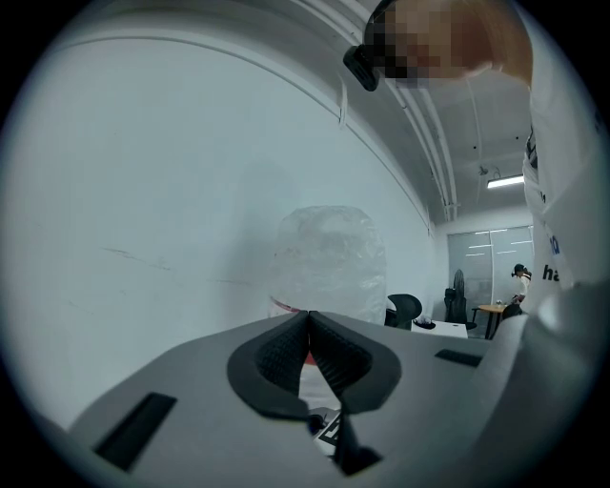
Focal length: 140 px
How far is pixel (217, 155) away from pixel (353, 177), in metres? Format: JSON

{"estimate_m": 0.595}

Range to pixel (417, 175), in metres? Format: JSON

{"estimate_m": 1.812}

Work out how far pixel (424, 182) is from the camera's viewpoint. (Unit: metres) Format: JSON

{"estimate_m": 2.034}

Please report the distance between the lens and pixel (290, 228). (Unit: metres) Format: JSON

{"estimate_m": 0.242}

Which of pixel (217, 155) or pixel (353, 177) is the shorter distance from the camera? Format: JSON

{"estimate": "pixel (217, 155)"}

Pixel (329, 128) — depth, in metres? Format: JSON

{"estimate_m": 0.610}

